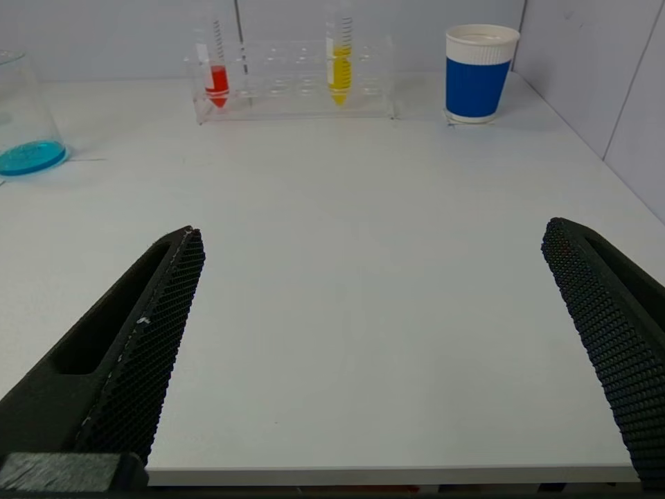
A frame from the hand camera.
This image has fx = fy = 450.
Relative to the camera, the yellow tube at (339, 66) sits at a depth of 51 centimetres.
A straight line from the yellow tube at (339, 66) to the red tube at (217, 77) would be 14 centimetres long.
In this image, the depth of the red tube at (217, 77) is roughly 52 centimetres.
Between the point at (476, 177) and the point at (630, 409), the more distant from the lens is the point at (476, 177).
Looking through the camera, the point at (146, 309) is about 9 centimetres away.
